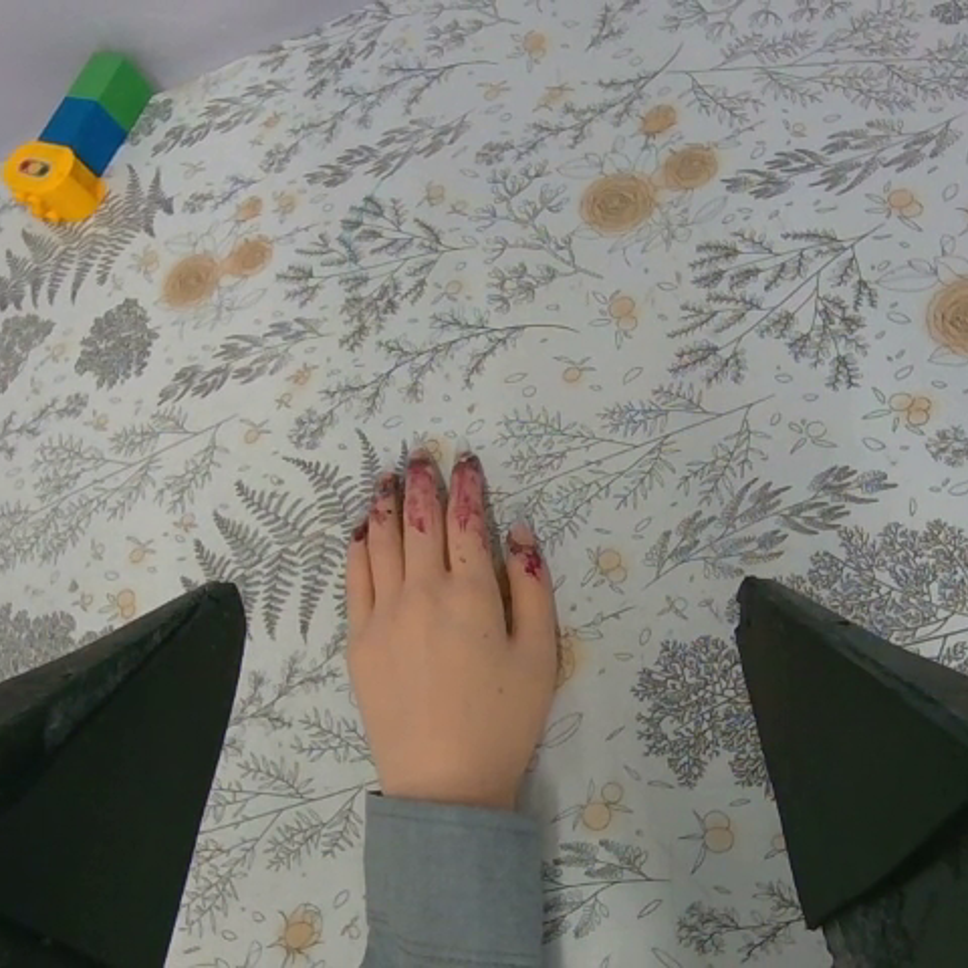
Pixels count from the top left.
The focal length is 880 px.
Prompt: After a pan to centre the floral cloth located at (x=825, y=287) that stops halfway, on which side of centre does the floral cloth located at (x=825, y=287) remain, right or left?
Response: Right

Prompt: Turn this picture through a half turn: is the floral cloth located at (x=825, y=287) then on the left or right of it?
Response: Left

